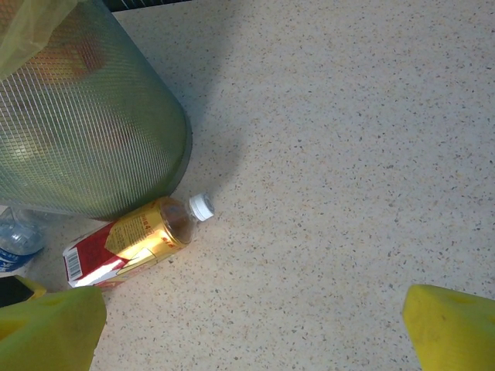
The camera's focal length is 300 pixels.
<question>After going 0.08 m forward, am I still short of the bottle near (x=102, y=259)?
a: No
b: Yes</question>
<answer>b</answer>
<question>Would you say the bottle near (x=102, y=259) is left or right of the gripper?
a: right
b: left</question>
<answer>b</answer>
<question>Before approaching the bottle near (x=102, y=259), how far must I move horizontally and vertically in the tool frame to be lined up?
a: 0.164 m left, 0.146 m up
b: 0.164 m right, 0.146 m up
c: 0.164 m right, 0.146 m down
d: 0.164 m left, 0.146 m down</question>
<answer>d</answer>
